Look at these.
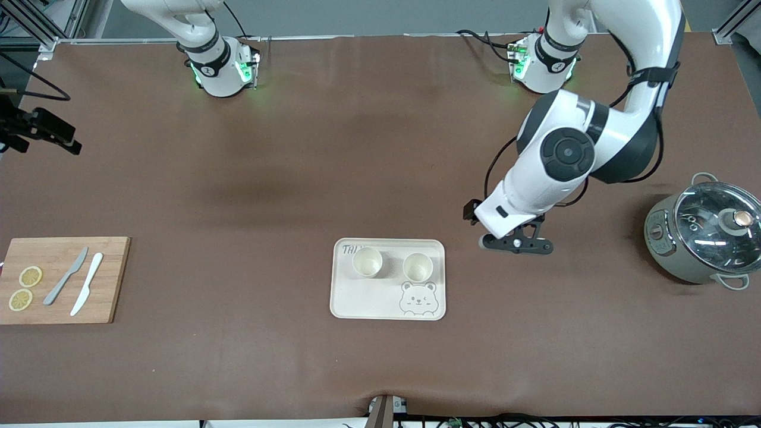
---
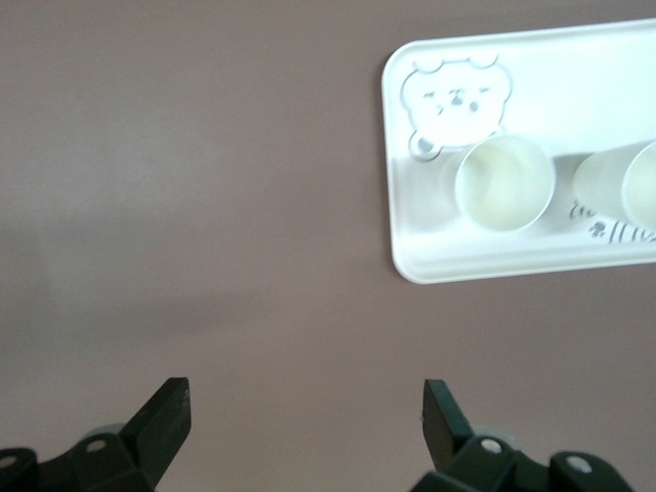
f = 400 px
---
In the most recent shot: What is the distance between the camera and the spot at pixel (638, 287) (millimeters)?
around 405 mm

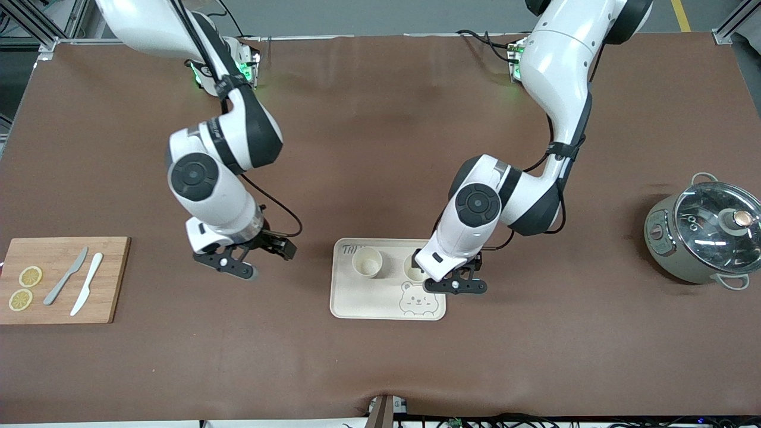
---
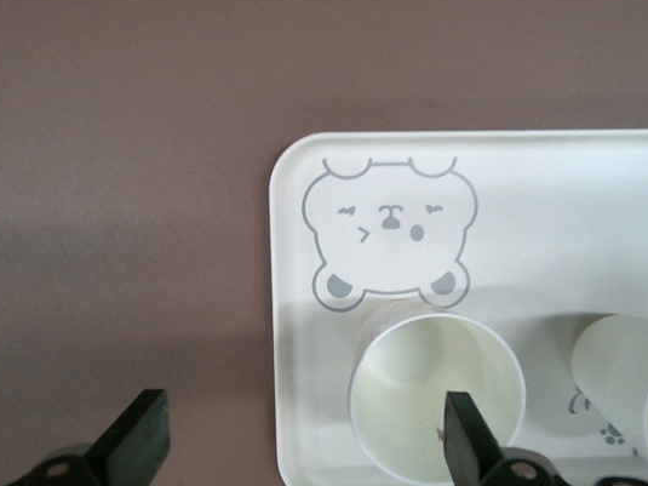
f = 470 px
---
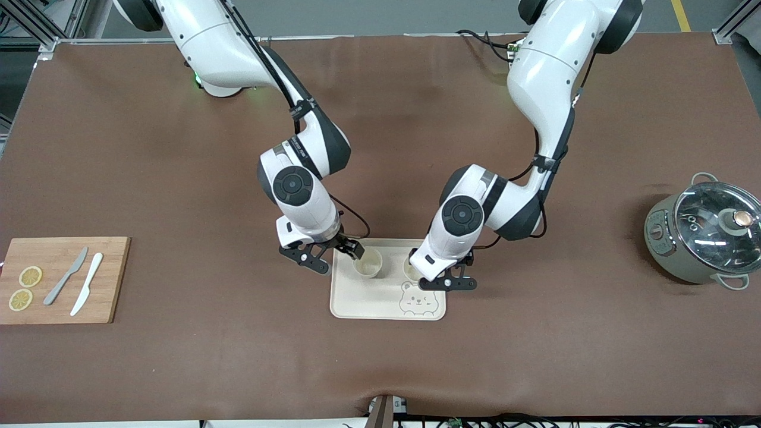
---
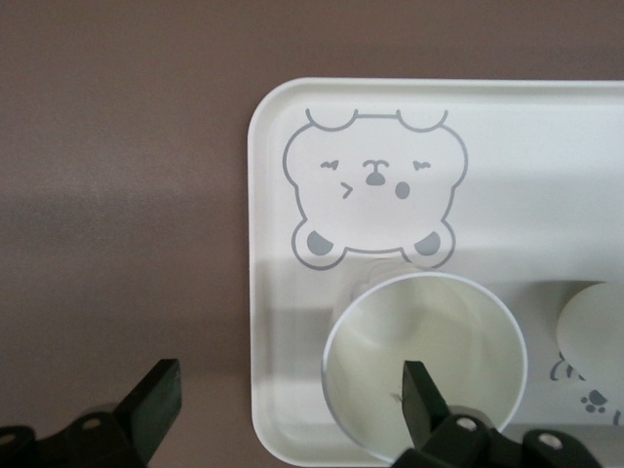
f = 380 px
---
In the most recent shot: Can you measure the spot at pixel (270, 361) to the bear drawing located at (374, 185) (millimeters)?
around 119 mm

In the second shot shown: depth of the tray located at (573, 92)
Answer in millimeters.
around 365 mm

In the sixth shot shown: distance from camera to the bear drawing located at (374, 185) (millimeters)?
around 213 mm

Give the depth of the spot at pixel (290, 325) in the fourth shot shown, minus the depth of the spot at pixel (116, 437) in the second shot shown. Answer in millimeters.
170 mm

